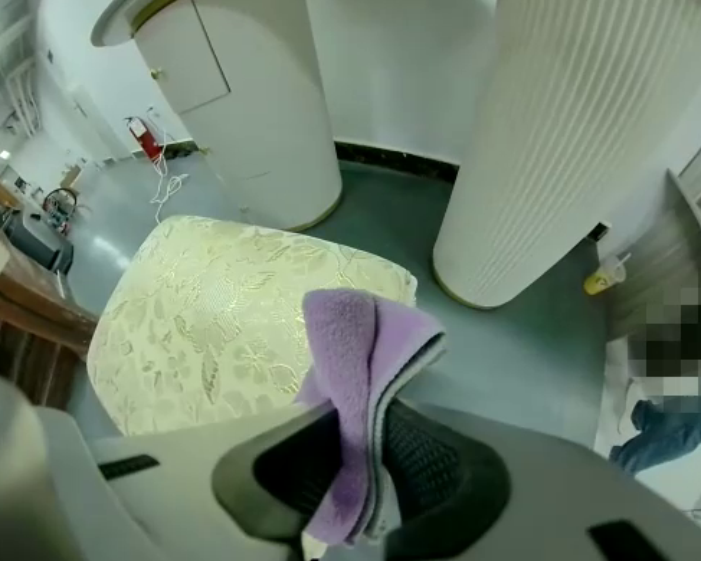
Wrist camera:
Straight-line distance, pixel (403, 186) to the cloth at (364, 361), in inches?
Around 33.4 in

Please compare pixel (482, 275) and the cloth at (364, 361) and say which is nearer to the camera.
The cloth at (364, 361)

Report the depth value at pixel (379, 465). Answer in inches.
Around 3.2 in

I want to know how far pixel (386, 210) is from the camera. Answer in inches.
Around 29.7 in

